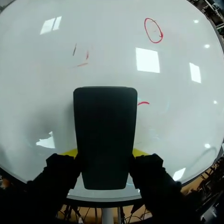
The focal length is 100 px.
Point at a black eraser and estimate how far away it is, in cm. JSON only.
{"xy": [105, 136], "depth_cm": 7.9}
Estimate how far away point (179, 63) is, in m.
0.101
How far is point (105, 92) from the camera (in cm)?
7.4
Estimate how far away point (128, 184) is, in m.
0.124
